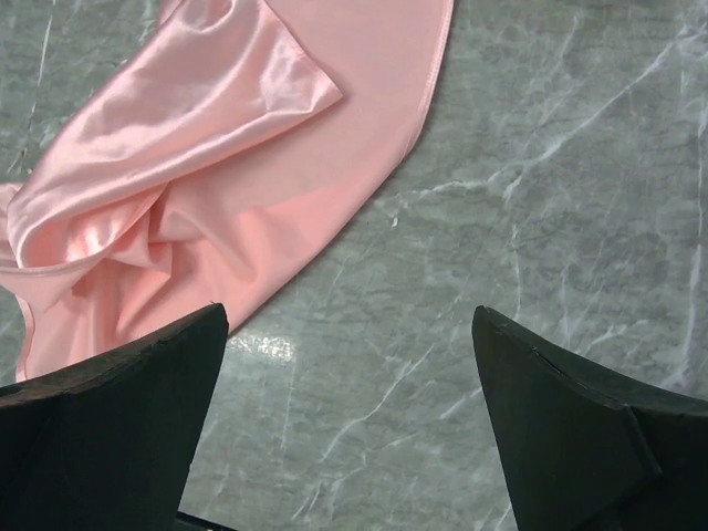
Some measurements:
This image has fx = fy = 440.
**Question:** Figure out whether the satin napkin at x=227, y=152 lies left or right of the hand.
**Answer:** Left

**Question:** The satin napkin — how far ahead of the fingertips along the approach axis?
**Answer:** Approx. 19.5 cm

